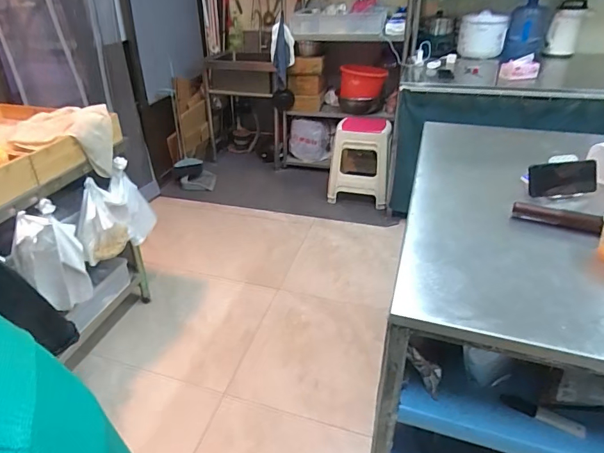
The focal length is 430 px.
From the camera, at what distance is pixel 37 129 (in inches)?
60.49

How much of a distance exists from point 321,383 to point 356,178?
1444 mm

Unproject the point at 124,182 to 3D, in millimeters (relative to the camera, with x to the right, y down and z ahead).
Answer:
(-704, -174, 1626)

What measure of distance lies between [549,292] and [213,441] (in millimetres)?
1132

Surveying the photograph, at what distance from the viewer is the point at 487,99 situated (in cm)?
228.7

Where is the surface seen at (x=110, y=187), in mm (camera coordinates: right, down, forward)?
(-742, -153, 1586)

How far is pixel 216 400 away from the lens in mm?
1550

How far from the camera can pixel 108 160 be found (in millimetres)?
1539

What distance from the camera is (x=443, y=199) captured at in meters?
1.076

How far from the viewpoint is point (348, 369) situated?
68.13 inches

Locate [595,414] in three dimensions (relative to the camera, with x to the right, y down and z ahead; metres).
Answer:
(0.531, 0.343, 0.853)

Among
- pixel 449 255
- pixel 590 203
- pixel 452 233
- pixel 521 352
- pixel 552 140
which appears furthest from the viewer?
pixel 552 140

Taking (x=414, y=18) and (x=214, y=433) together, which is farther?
(x=414, y=18)

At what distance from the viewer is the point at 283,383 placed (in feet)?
5.421

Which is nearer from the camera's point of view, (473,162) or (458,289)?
(458,289)

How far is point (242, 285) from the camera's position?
2.104m

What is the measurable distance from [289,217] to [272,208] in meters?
0.170

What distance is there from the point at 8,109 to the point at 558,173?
2092 millimetres

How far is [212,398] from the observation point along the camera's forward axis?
5.110ft

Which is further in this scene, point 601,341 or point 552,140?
point 552,140

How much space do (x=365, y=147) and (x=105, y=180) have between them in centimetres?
159.6

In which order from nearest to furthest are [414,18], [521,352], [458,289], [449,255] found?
[521,352]
[458,289]
[449,255]
[414,18]

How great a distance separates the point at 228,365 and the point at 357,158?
1567 mm
